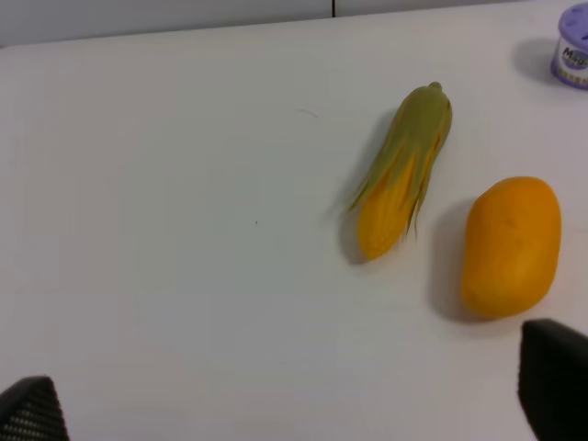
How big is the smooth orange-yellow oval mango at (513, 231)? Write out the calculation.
Real span ≈ 10.4 cm
Edge pixels: (507, 316), (518, 176)
Span in pixels = √((518 - 507)² + (316 - 176)²) = 140 px
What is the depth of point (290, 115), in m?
0.55
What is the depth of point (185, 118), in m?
0.55
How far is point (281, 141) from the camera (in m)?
0.52
